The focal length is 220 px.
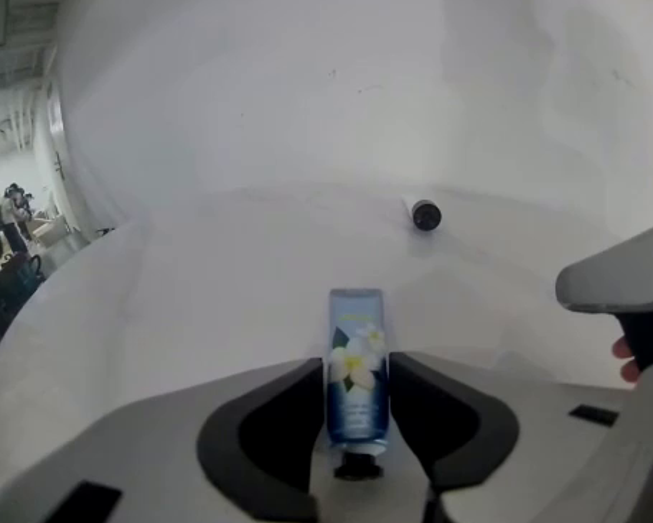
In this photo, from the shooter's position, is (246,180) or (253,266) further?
(246,180)

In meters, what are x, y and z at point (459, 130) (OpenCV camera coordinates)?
(0.236, -0.236, 0.306)

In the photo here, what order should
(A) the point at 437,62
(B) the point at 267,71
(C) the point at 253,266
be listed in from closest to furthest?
(C) the point at 253,266, (A) the point at 437,62, (B) the point at 267,71

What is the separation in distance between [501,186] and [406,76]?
0.886 ft

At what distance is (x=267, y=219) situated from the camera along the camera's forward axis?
269 millimetres

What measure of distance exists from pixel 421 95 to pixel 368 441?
1.509ft

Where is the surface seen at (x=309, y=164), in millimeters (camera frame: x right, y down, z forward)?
(-39, -210, 443)

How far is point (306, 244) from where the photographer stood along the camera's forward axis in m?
0.216

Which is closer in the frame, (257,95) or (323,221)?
(323,221)

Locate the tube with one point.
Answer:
(356, 321)

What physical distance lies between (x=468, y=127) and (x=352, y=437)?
1.489 feet

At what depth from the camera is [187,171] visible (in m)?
0.579

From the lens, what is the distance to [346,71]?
32.0 centimetres

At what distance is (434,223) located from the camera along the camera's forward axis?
0.217m

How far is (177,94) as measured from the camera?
17.66 inches

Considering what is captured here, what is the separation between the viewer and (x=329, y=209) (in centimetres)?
29.0

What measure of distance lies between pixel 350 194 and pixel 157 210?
327mm

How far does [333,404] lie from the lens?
0.090m
